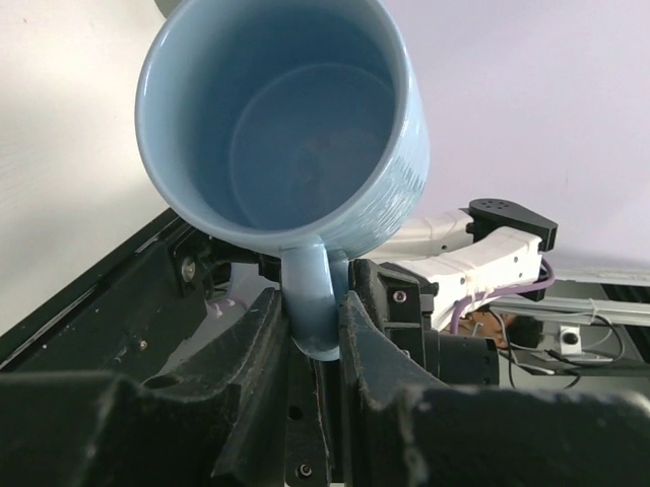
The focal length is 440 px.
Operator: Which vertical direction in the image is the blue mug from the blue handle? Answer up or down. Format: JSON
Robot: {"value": "up"}
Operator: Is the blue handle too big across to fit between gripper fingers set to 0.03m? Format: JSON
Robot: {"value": false}
